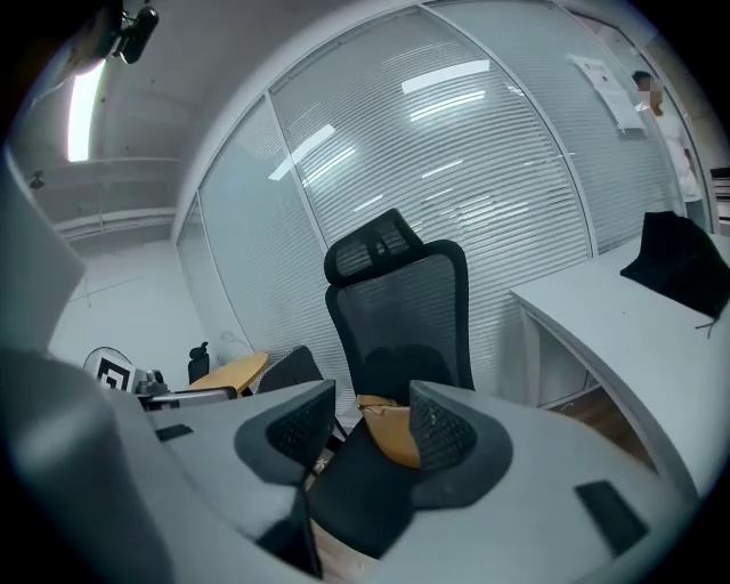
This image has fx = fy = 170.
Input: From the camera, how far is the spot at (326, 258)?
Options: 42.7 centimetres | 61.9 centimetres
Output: 61.9 centimetres
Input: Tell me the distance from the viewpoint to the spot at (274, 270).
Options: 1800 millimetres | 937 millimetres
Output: 937 millimetres
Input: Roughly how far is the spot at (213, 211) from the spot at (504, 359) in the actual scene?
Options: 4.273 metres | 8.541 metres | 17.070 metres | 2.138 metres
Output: 2.138 metres
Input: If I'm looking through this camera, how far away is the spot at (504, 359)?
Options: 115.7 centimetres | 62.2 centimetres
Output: 62.2 centimetres
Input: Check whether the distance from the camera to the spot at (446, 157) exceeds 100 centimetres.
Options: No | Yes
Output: No
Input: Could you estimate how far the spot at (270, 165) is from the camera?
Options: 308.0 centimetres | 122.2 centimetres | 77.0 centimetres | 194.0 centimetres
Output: 77.0 centimetres
